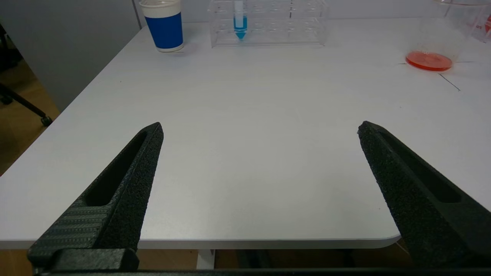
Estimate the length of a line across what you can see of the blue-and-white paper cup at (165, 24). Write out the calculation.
True span ~ 6.6 cm
Endpoints: (148, 26), (181, 24)
Span in pixels = sqrt((181 - 148)**2 + (26 - 24)**2) = 33 px
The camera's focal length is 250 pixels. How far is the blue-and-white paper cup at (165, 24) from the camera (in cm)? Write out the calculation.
Distance from the camera = focal length * true span / span in pixels = 250 * 6.6 / 33 = 50.0 cm
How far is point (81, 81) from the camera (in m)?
0.89
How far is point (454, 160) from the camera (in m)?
0.28
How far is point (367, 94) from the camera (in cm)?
38.2
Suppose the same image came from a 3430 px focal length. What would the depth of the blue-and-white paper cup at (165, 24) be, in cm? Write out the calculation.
Distance from the camera = focal length * true span / span in pixels = 3430 * 6.6 / 33 = 686.0 cm
